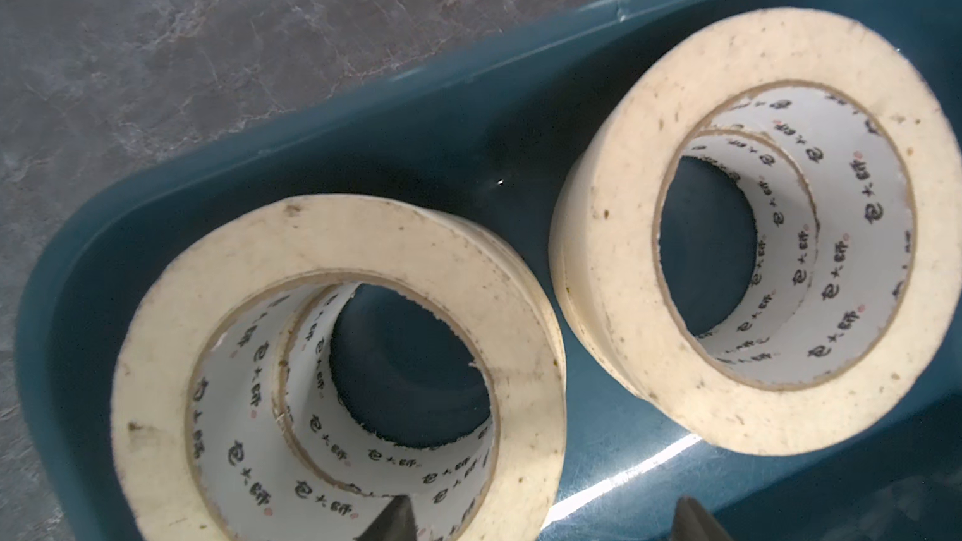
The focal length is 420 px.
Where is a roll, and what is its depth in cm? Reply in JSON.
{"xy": [784, 97], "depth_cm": 12.2}
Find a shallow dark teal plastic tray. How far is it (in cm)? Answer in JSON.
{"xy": [943, 539], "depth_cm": 18.9}
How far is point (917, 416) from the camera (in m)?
0.210
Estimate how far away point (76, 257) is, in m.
0.106
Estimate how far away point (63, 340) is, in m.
0.110
